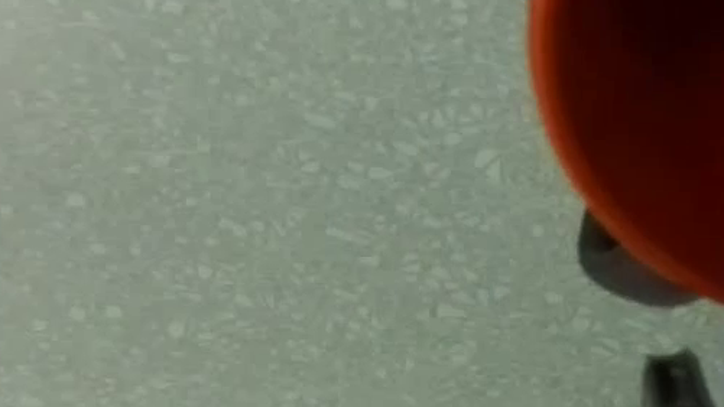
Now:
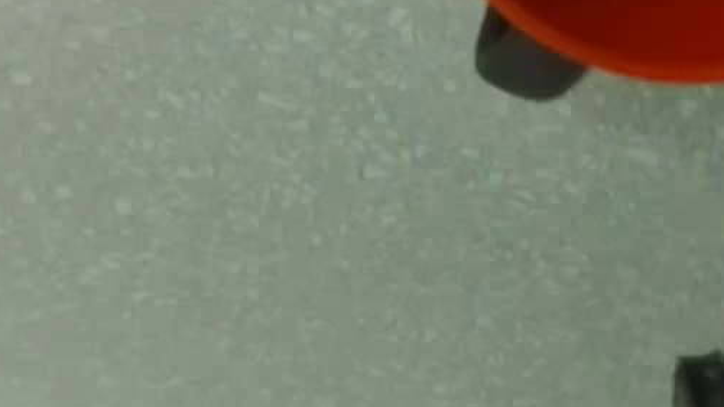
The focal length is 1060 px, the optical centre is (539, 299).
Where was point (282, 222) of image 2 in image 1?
[344, 354]
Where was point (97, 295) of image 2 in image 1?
out of view
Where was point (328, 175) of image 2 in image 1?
[397, 310]
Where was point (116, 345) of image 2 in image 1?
out of view
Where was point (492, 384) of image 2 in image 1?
out of view
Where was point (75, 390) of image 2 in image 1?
out of view
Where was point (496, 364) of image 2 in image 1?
out of view
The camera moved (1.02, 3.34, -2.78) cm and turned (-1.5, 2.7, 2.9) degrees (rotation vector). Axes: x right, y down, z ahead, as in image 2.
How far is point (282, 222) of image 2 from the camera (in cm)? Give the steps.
In image 1: (344, 354)
Lens distortion: small
With the camera's turn undone = (344, 354) rotated by (1.5, -2.7, -2.9) degrees = (295, 338)
Parallax in y = 338 - 222 = 116 px
Pixels from centre = 338 - 299 = 39 px
Depth = (focal length * move down - pixels from centre * move ahead) / parallax = (1060 * 3.34 - 39 * (-2.78)) / 116 = (3540.4 - (-108.42)) / 116 = 3648.82 / 116 = 31.5 cm
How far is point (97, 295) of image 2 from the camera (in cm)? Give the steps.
In image 1: out of view, so can't triangulate
Depth by eye ~ 34.0 cm
